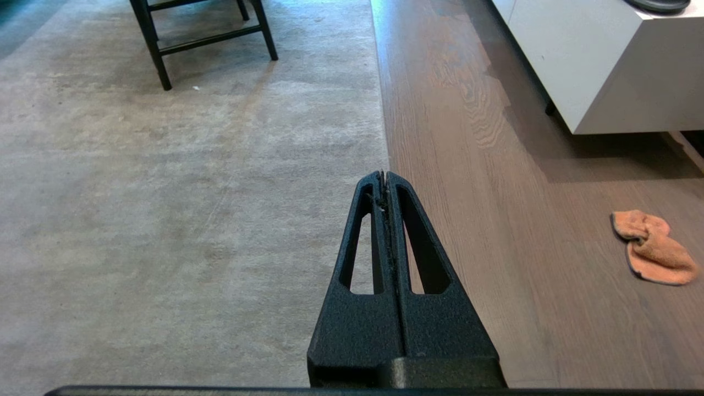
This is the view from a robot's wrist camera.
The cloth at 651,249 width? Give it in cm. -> 11.1 cm.
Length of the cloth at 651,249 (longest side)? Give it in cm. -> 19.6 cm.
